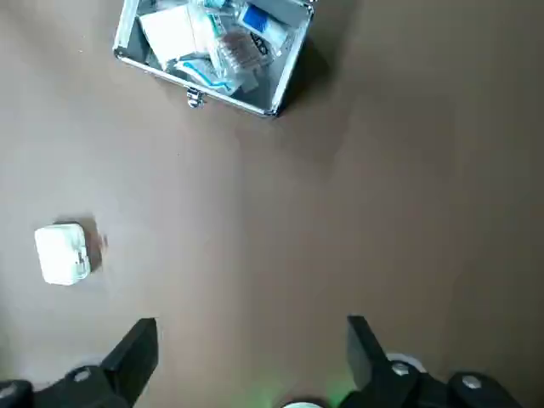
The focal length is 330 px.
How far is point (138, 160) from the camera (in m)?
0.614
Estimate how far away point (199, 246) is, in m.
0.647
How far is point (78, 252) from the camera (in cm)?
63.2
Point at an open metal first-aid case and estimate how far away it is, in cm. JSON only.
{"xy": [212, 50], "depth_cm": 51.5}
